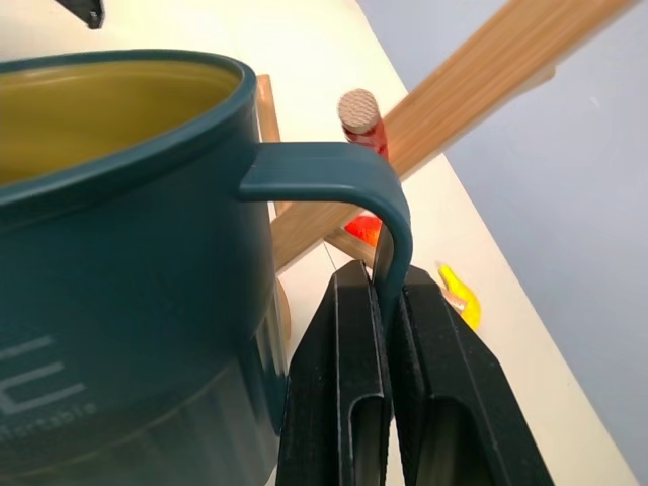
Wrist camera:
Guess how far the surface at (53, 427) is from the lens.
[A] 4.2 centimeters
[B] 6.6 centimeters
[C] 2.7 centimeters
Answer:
B
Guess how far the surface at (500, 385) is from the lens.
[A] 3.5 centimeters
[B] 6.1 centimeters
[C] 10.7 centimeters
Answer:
B
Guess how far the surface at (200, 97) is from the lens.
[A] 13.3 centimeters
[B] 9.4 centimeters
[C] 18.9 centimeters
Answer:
B
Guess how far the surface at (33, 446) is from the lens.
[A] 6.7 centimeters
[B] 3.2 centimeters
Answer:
A
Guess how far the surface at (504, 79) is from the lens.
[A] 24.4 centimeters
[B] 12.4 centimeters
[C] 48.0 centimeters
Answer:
B
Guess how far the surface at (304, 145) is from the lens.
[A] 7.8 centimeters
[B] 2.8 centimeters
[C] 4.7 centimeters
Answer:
A
